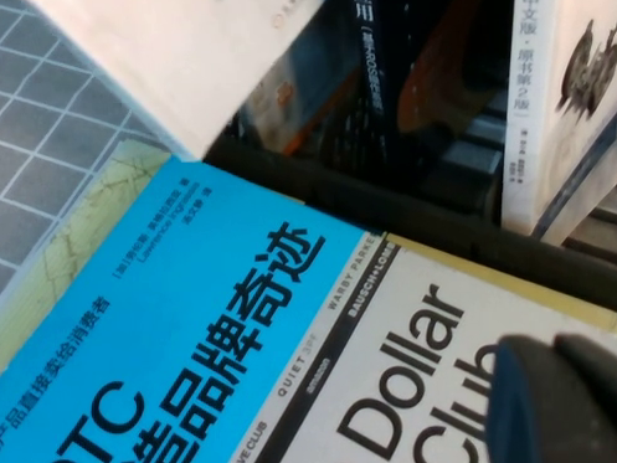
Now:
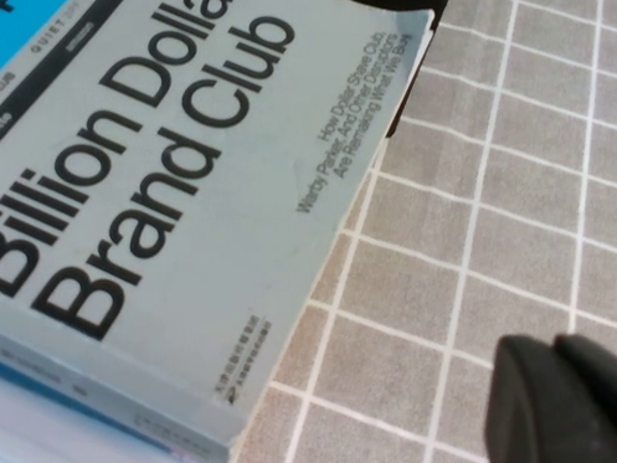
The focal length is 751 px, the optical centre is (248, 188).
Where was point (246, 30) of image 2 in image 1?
[472, 362]
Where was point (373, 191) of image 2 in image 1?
out of view
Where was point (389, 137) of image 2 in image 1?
out of view
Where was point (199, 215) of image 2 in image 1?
out of view
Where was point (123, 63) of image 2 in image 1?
[357, 407]
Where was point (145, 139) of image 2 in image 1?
out of view
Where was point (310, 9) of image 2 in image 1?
[537, 332]
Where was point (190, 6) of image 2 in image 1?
[416, 335]
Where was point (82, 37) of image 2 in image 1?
[320, 377]
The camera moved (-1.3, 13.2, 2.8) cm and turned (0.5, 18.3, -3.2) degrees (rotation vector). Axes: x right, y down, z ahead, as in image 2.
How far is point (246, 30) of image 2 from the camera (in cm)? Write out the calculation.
In image 1: (472, 362)
Lens distortion: small
With the camera's turn undone = (472, 362) rotated by (-0.5, -18.3, 3.2) degrees = (216, 367)
Disparity in y = 367 - 30 = 337 px
Pixels from centre = 367 - 188 = 179 px
Depth = (focal length * move down - pixels from centre * move ahead) / disparity = (751 * 13.2 - 179 * 2.8) / 337 = (9913.2 - 501.2) / 337 = 9412 / 337 = 27.9 cm
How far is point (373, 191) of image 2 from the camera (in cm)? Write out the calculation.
In image 1: out of view, so can't triangulate
Depth ~ 36.1 cm
